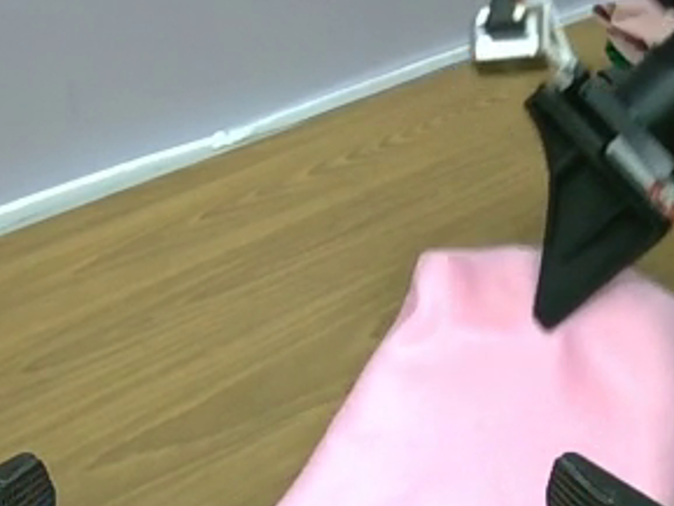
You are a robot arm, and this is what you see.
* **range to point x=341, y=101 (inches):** 30.9
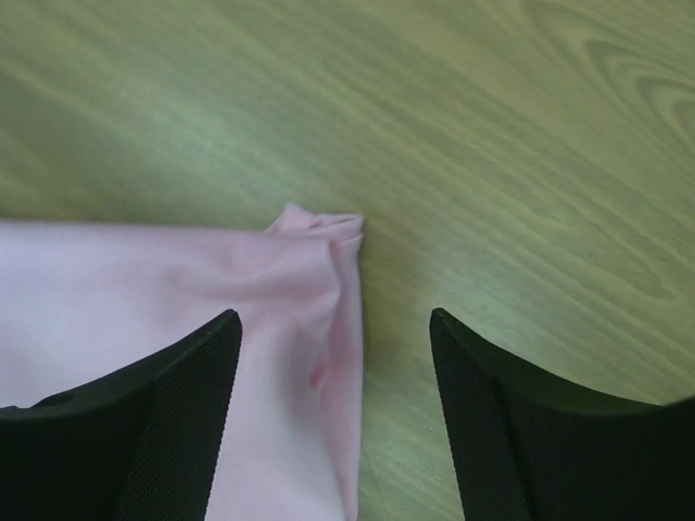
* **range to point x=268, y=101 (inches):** 8.0
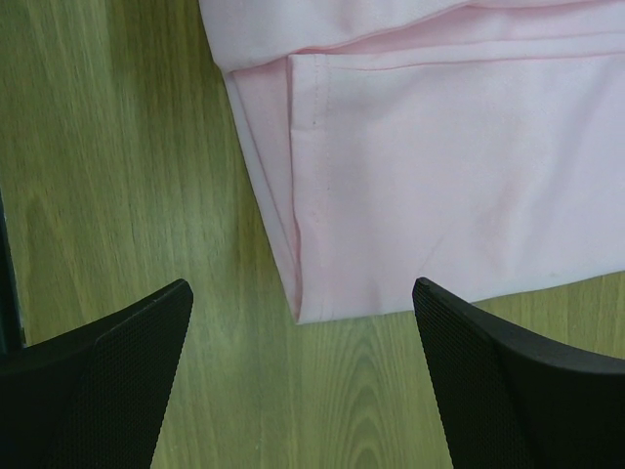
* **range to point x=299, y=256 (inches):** 8.0
